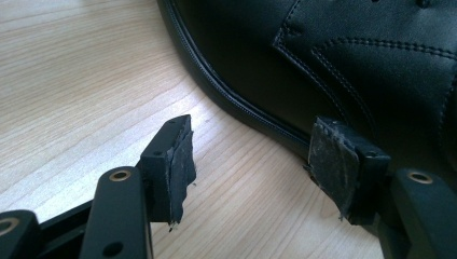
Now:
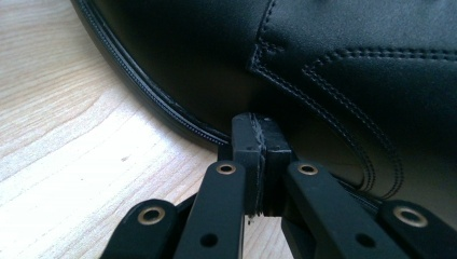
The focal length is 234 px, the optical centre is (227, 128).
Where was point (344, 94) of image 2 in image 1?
moved
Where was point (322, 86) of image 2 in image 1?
moved
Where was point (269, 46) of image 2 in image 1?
moved
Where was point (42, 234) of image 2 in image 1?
hidden
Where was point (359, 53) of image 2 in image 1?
moved
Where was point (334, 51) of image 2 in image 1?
moved
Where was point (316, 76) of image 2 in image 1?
moved
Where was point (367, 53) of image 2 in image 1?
moved
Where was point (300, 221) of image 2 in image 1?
on the gripper
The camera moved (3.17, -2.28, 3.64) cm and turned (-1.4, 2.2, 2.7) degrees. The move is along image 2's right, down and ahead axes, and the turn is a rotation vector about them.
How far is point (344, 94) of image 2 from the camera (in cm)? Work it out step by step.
In image 1: it moved, so can't triangulate
Depth ≈ 8.4 cm
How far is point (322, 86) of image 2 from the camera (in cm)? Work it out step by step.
In image 1: it moved, so can't triangulate
Depth ≈ 8.4 cm
